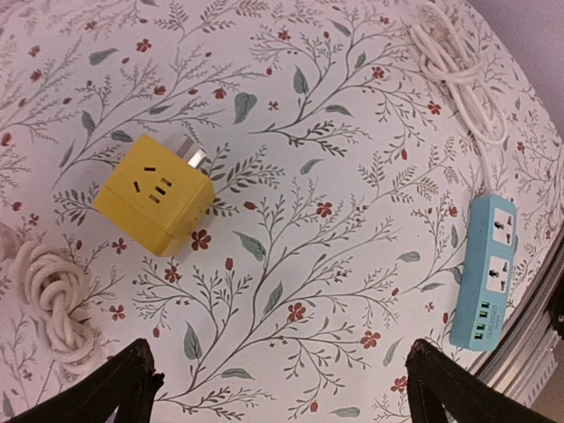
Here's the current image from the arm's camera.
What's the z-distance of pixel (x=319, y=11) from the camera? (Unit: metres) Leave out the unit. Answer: 0.289
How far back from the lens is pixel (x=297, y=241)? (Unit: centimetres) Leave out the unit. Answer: 24.3
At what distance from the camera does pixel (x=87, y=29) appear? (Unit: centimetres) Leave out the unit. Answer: 24.2
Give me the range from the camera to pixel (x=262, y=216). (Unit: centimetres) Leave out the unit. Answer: 24.2
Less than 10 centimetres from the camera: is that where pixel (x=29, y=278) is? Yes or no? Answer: No
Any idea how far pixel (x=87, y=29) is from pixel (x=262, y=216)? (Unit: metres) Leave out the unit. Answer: 0.280
